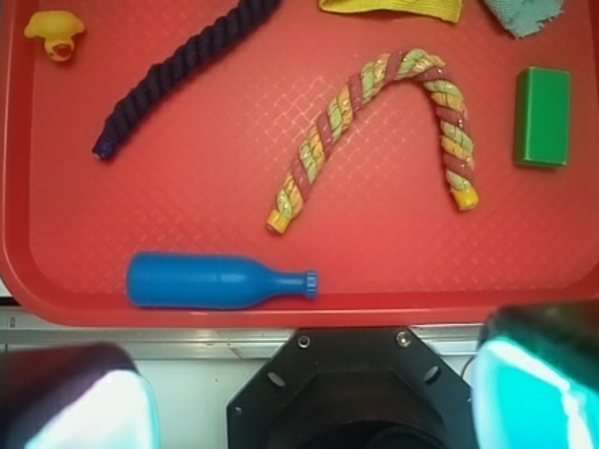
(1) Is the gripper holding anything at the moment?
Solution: No, the gripper is open and nothing is between its fingers.
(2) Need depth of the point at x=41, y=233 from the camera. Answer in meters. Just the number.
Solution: 0.279
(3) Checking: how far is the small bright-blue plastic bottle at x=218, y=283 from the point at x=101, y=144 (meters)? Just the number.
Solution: 0.111
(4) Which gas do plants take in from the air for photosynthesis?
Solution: Carbon dioxide
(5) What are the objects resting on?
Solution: They are resting on a red tray with a textured surface.
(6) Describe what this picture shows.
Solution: A gripper's view looks down on a red tray holding a blue bottle, two twisted ropes, a green block, a small yellow duck and pieces of yellow and teal cloth.
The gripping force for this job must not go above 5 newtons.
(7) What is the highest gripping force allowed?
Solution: 5 newtons
